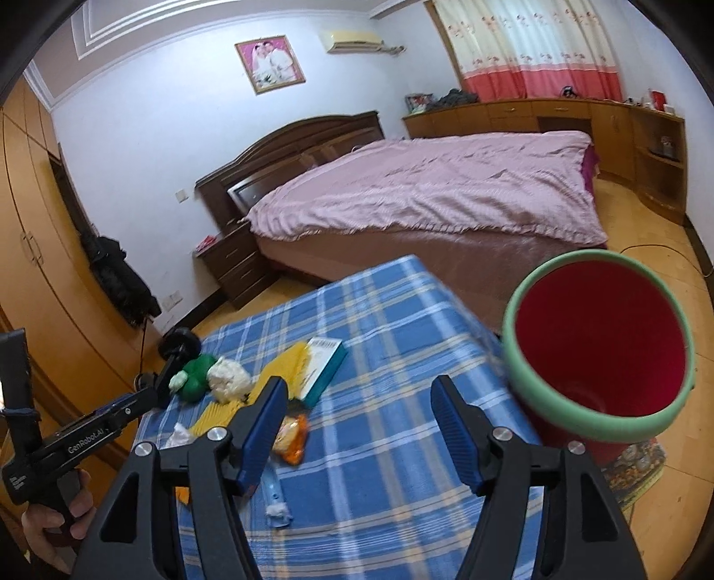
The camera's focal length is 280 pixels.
### Please tell me the depth of point (388, 389) as seen from the camera.
around 0.27 m

### whether point (443, 504) is farther from the viewer than point (208, 289)
Reply YES or NO.
NO

### Tell me the distance from the viewpoint to point (428, 211).
around 0.79 m

### Point (131, 285) is how far from the camera?
around 1.21 m

